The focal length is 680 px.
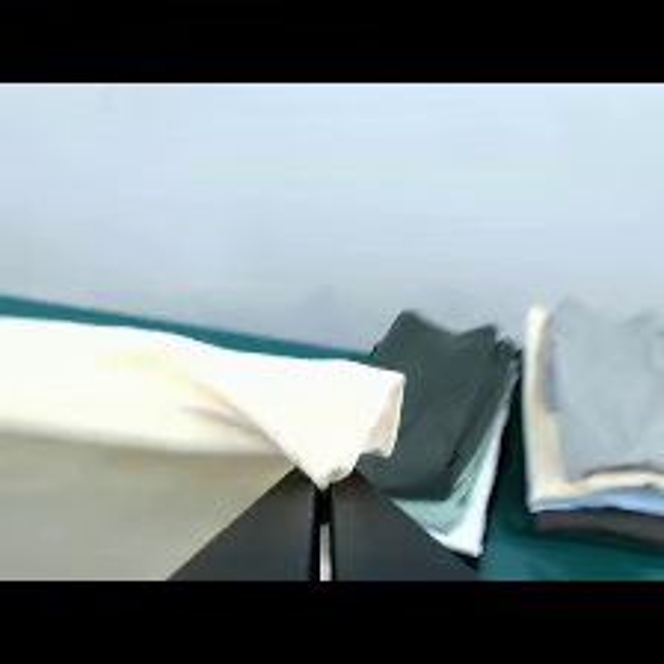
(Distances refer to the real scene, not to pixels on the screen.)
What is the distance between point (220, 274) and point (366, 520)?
949mm

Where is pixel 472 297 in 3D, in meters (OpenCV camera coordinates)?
(0.277, -0.107, 1.020)

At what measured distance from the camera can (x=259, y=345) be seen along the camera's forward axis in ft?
3.51

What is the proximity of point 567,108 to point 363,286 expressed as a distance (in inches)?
14.08

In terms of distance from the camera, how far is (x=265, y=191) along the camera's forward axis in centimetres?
95.4

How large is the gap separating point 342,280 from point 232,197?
0.672ft

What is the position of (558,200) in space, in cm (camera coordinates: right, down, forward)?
(36.1, -22.5, 90.7)

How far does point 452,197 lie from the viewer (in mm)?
925

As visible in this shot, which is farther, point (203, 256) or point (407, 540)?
point (203, 256)

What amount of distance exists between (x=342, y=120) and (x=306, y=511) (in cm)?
82.6

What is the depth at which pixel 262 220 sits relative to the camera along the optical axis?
98.4 centimetres

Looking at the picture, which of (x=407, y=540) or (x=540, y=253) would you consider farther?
(x=540, y=253)

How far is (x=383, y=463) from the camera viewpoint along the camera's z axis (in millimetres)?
796

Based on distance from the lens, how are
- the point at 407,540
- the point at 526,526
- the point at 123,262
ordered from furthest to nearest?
1. the point at 123,262
2. the point at 526,526
3. the point at 407,540

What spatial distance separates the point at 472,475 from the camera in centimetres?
79.2

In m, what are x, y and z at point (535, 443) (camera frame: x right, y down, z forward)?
(0.290, 0.087, 0.799)

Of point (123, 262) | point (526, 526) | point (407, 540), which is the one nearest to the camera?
point (407, 540)

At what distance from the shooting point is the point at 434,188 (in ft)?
3.02

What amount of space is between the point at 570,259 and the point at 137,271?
25.41 inches

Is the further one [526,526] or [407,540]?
[526,526]

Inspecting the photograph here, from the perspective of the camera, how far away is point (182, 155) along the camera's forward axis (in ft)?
3.07

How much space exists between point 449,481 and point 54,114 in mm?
706

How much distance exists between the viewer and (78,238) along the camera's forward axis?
3.446 feet
